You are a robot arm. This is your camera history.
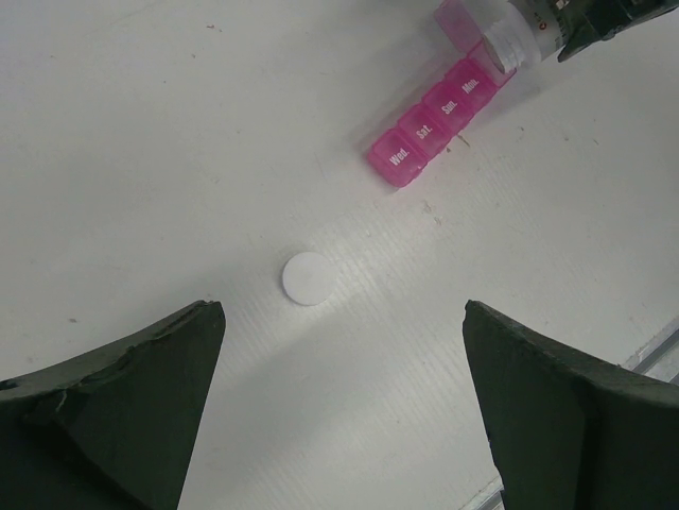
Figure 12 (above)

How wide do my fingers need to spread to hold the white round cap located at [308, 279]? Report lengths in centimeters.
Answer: 4.1 cm
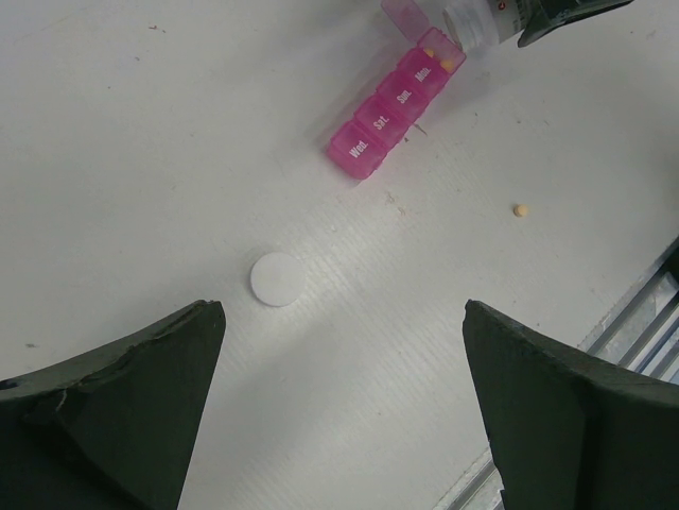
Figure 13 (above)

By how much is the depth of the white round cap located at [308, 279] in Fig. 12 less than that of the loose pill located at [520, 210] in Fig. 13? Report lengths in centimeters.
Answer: 4.9 cm
